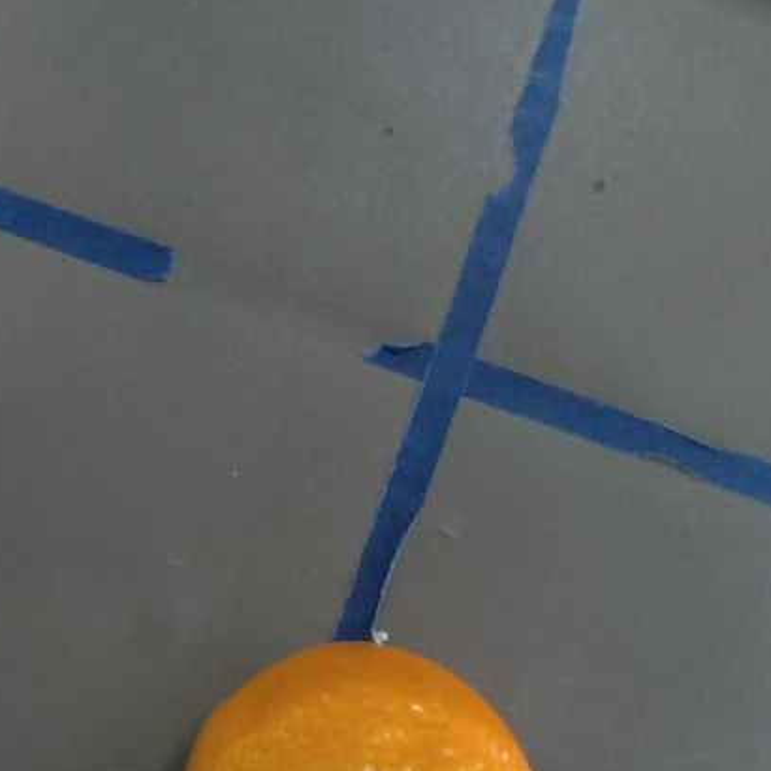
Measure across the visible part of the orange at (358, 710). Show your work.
Physical size ≈ 5.5 cm
Opposite edges: (215, 710), (495, 710)
Apparent size = 495 - 215 = 280 px
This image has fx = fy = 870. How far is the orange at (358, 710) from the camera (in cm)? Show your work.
Depth = focal length · physical size / apparent size = 870 · 5.5 / 280 = 17.1 cm
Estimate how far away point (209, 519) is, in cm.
20.3
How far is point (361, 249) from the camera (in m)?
0.213
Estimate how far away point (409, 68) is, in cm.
21.9
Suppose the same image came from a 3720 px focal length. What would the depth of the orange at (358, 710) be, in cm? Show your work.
Depth = focal length · physical size / apparent size = 3720 · 5.5 / 280 = 73.1 cm
